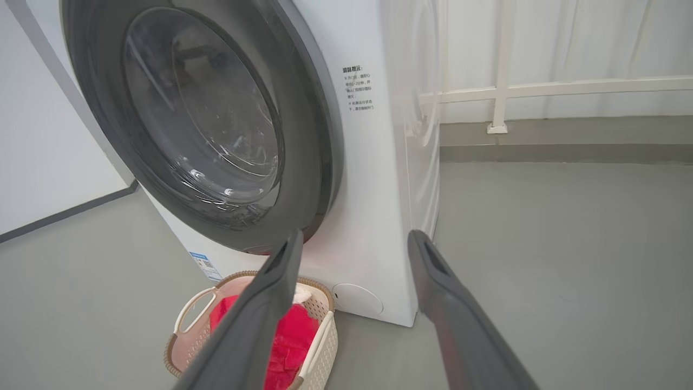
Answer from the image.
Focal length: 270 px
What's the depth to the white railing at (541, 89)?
Roughly 38.0 inches from the viewpoint.
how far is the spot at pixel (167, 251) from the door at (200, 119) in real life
Approximately 30.0 inches.
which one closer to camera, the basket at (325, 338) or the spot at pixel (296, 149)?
The spot at pixel (296, 149) is closer to the camera.
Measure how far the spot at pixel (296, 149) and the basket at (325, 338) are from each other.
I get 12.6 inches.
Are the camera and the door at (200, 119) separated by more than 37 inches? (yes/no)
No
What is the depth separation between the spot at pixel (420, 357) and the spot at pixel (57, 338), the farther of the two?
9.7 inches.
